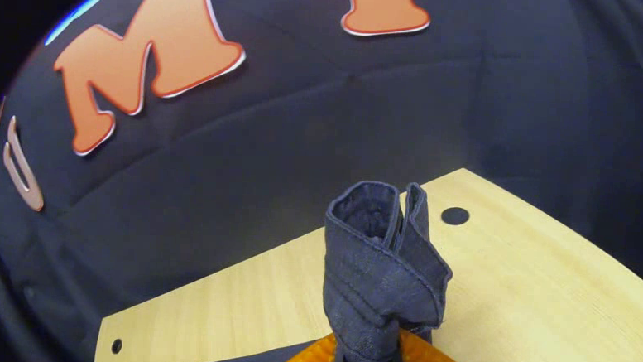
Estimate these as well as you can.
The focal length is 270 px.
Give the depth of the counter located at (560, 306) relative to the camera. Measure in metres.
0.176 m
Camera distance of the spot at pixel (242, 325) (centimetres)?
32.1 cm
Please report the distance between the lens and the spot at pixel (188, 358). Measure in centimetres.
27.9 cm
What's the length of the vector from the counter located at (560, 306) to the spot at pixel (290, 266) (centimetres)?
40.4 cm
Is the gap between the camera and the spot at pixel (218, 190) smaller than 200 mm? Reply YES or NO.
NO
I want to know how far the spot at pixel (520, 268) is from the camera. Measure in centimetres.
25.6 cm
